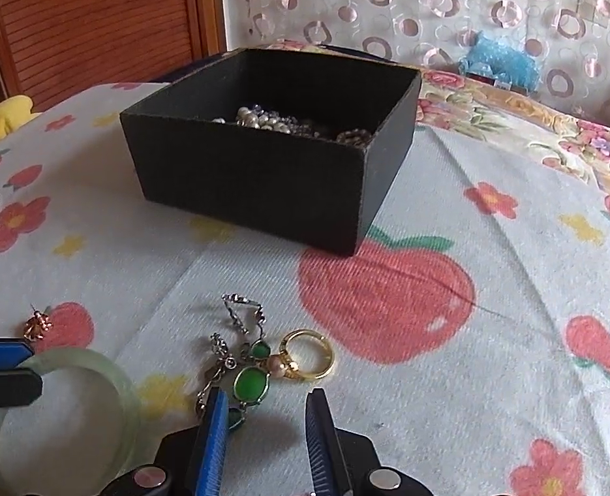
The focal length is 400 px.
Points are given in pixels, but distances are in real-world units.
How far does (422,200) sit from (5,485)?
0.240 metres

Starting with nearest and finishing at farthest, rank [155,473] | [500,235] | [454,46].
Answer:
[155,473], [500,235], [454,46]

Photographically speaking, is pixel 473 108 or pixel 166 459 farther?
pixel 473 108

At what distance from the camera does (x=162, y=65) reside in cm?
112.3

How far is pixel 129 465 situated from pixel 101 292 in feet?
0.281

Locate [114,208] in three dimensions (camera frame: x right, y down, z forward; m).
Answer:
(-0.110, -0.026, 0.215)

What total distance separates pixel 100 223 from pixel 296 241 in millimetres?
112

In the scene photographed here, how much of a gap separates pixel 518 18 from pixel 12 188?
6.721 ft

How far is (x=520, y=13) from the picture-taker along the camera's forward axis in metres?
1.461

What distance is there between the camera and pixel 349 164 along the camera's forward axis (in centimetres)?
15.1

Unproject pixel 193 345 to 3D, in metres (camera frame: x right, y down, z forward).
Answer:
(-0.043, 0.037, 0.147)

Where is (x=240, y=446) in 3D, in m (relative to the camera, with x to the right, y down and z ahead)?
(-0.020, 0.064, 0.118)

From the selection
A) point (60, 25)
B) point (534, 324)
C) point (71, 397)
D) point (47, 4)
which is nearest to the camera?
point (71, 397)

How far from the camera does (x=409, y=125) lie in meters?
0.225

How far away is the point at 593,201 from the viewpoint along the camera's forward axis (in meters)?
0.234

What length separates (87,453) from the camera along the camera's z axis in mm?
110

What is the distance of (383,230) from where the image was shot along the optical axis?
7.81 inches

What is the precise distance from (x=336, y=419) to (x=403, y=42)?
2074mm

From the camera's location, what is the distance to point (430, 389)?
134 millimetres

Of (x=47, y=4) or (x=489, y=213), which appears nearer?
(x=489, y=213)

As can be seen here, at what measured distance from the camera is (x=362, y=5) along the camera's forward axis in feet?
5.763

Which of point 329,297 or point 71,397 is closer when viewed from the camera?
point 71,397

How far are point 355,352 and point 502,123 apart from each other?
1.079 m
